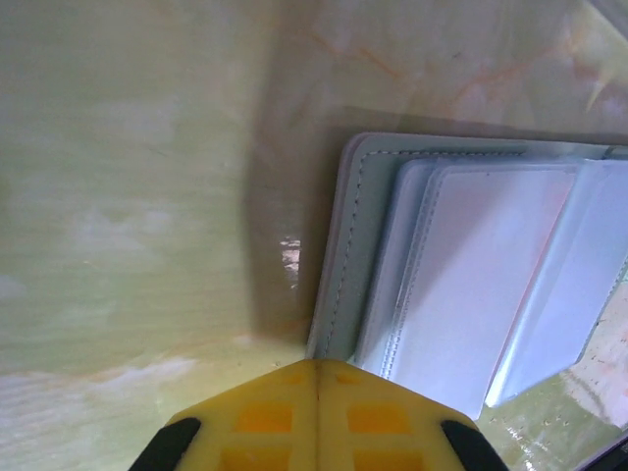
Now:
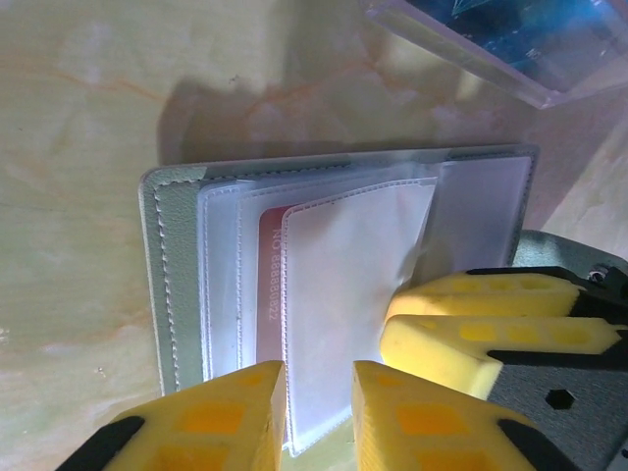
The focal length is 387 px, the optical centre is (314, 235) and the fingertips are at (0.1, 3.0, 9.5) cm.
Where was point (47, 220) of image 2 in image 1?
[270, 199]
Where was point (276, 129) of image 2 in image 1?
[477, 113]
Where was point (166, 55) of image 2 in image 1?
[407, 24]
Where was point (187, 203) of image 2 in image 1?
[387, 177]
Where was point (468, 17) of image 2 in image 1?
out of view
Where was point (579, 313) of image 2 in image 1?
out of view
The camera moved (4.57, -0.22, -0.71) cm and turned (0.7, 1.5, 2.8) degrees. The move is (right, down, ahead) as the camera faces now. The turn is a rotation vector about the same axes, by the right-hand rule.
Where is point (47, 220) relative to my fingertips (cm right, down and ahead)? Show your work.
In image 1: (270, 199)
Lens distortion: small
With the camera's turn undone = (270, 199) rotated by (-0.7, -1.5, -2.8) degrees = (258, 206)
Shift in x = 258 - 47 = 211 px
Pixels from centre = 258 - 314 = -56 px
Depth = (focal length * move right - pixels from centre * move ahead) / shift = (387 * 4.57 - (-56) * (-0.71)) / 211 = (1768.59 - 39.76) / 211 = 1728.83 / 211 = 8.2 cm
Right of the camera = (x - centre x) * depth / focal length = (47 - 314) * 8.2 / 387 = -5.7 cm
Down from the camera = (y - centre y) * depth / focal length = (220 - 235) * 8.2 / 387 = -0.3 cm
From the fingertips = (right, down, depth) - fingertips = (-5.7, -0.3, 8.2) - (0.1, 3.0, 9.5) = (-5.8, -3.3, -1.3) cm
Between the fingers? no
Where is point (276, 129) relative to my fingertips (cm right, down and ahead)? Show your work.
In image 1: (477, 113)
Lens distortion: small
With the camera's turn undone = (477, 113) rotated by (-0.7, -1.5, -2.8) degrees = (459, 112)
Shift in x = 459 - 276 = 183 px
Pixels from centre = 459 - 314 = 145 px
Depth = (focal length * move right - pixels from centre * move ahead) / shift = (387 * 4.57 - 145 * (-0.71)) / 183 = (1768.59 - (-102.95)) / 183 = 1871.54 / 183 = 10.2 cm
Right of the camera = (x - centre x) * depth / focal length = (276 - 314) * 10.2 / 387 = -1.0 cm
Down from the camera = (y - centre y) * depth / focal length = (129 - 235) * 10.2 / 387 = -2.8 cm
From the fingertips = (right, down, depth) - fingertips = (-1.0, -2.8, 10.2) - (0.1, 3.0, 9.5) = (-1.1, -5.8, 0.7) cm
Between the fingers? no
